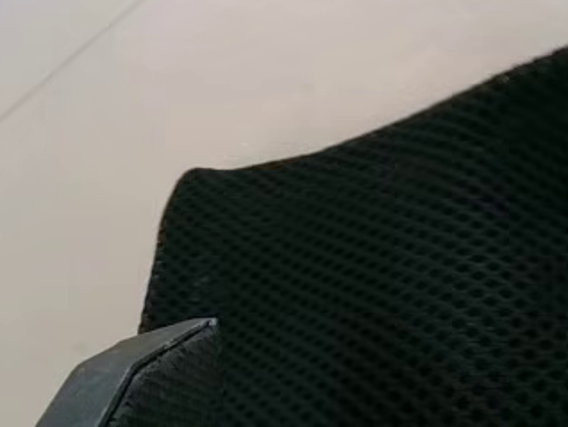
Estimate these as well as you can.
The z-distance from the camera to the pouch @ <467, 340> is 125mm.
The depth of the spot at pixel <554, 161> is 127mm.
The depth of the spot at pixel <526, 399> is 112mm.
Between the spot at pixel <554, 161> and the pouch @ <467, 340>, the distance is 37mm.
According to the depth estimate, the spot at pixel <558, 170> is 126mm from the camera.
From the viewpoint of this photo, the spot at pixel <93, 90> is 310mm away.
